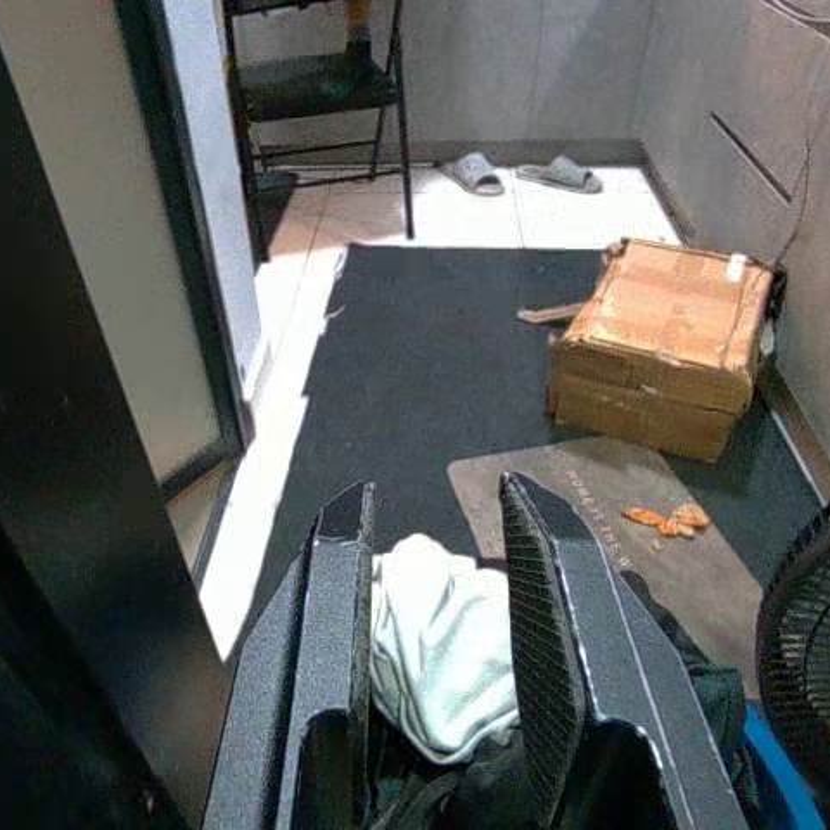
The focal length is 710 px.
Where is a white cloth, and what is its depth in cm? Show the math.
Location: (440, 642)
Edges: (431, 539), (449, 764)
Span in the image = sqrt((449 - 431)^2 + (764 - 539)^2) = 226 px
Real span ≈ 12.3 cm
Distance = focal length * real span / span in the image = 710 * 12.3 / 226 = 38.6 cm
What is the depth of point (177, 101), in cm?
88.8
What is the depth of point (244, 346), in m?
1.206
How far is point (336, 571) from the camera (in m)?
0.085
